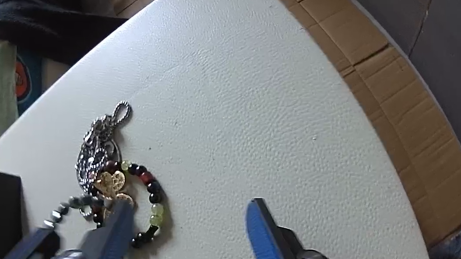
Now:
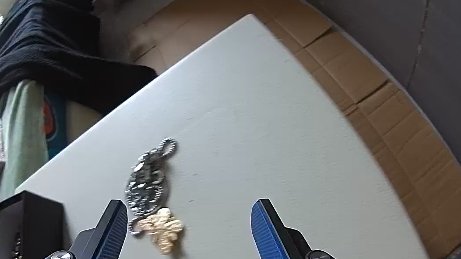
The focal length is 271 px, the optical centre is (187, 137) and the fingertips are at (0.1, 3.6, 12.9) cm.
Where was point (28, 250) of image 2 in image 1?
out of view
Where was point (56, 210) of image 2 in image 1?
[12, 184]
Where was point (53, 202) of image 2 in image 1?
[9, 176]
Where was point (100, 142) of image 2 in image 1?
[56, 105]
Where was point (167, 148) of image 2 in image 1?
[121, 113]
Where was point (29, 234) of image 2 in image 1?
out of view
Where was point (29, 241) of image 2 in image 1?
out of view
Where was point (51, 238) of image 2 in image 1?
[9, 214]
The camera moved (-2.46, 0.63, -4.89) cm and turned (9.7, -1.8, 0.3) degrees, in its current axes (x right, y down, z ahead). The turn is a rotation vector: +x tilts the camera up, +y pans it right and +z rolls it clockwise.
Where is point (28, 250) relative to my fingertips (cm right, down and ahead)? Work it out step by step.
Match in image 1: out of view, so can't triangulate
Depth ≈ 22.8 cm
Right of the camera ≈ -16.5 cm
Down from the camera ≈ 11.8 cm
Offset = (right, down, depth) − fingertips = (-16.5, 11.8, 22.8) − (0.1, 3.6, 12.9) = (-16.6, 8.2, 9.9) cm
Would closing now pinch that exact spot? no
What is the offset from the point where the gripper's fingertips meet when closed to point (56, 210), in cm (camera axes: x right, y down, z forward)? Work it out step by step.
Match in image 1: (12, 184)
Lens distortion: too large to triangulate
Depth ≈ 28.8 cm
Right of the camera ≈ -15.6 cm
Down from the camera ≈ 8.7 cm
Offset = (right, down, depth) − fingertips = (-15.6, 8.7, 28.8) − (0.1, 3.6, 12.9) = (-15.7, 5.1, 15.9) cm
Would closing now pinch that exact spot? no
